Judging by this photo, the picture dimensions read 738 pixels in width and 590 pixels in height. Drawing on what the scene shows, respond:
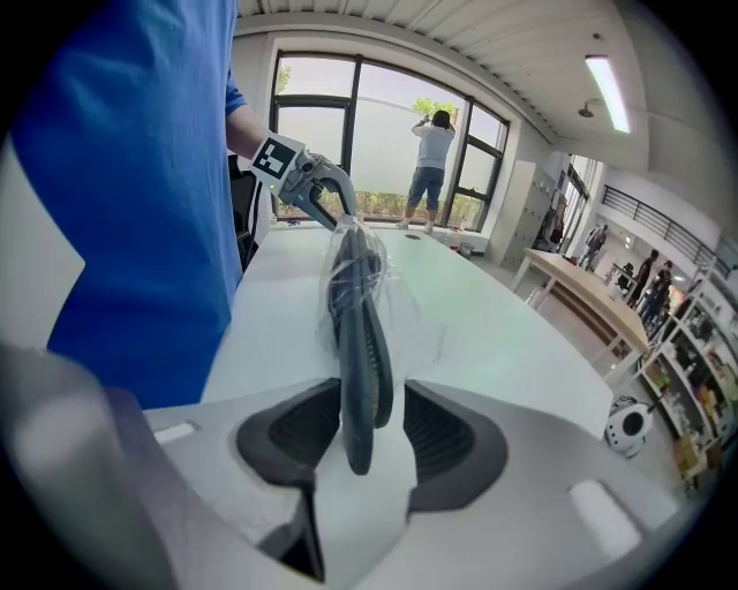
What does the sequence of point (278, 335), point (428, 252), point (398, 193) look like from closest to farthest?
1. point (278, 335)
2. point (428, 252)
3. point (398, 193)

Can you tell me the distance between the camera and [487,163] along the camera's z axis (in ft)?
6.984

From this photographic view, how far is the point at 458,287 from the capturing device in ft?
1.165

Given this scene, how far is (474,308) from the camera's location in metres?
0.301

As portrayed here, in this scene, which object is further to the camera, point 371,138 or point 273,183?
point 371,138

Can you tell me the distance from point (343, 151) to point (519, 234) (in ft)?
9.463

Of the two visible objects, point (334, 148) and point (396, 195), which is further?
point (396, 195)

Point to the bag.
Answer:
[363,261]

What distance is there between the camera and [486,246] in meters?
2.735

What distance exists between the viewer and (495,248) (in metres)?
2.580

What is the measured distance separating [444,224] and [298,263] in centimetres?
279.2

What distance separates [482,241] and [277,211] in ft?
10.698

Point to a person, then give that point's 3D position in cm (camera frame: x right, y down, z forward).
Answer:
[432, 161], at (68.6, -142.9, 157.3)

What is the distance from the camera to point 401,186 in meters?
2.126

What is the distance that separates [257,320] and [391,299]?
21.5cm

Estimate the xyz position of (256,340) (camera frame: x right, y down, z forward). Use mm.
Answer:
(-145, 61, 195)

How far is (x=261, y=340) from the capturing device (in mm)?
197

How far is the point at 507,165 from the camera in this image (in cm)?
198.9

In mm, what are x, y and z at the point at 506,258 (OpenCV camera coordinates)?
(2327, -581, 2490)
